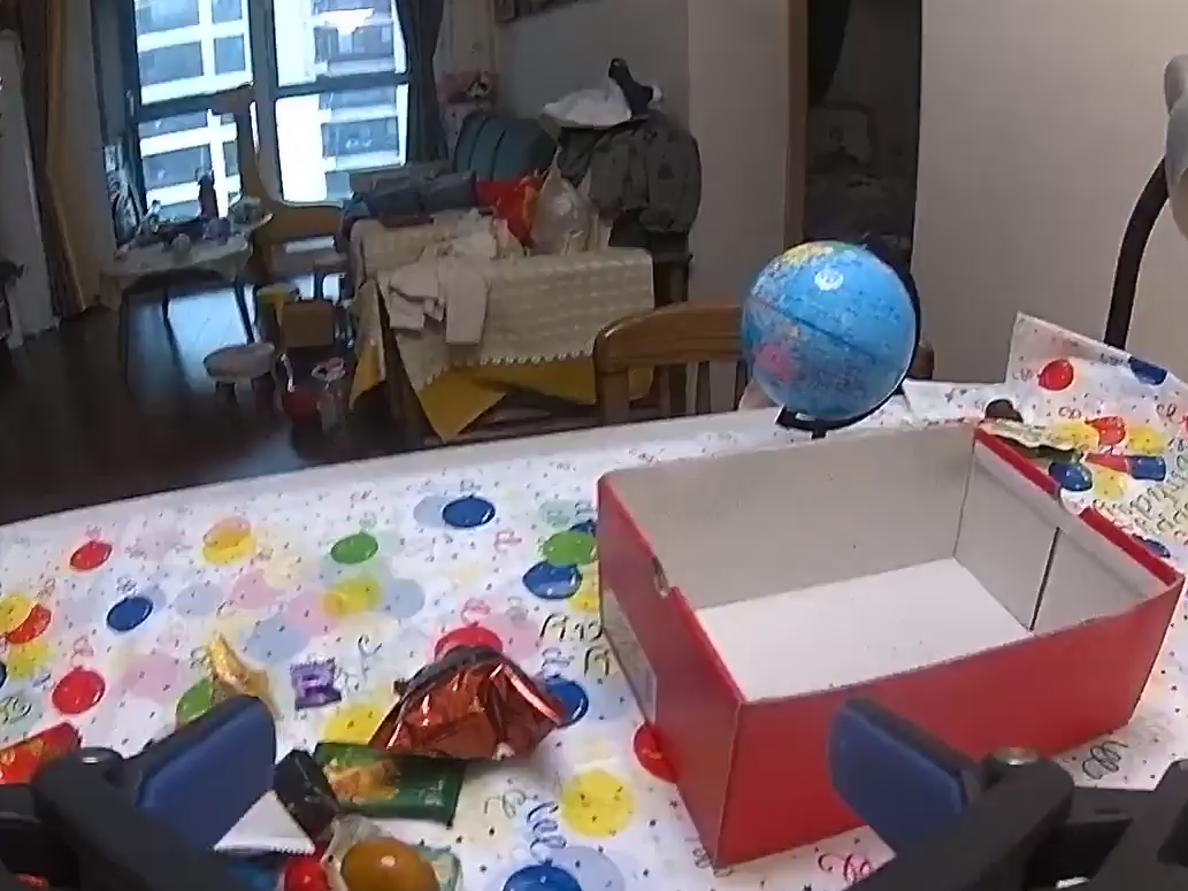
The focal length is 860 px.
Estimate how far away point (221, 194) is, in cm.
441.0
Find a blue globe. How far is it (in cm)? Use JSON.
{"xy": [827, 321], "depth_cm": 59.0}
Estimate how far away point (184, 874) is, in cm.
6.5
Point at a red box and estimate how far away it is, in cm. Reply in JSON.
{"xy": [922, 575], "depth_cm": 58.7}
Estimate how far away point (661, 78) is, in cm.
227.0
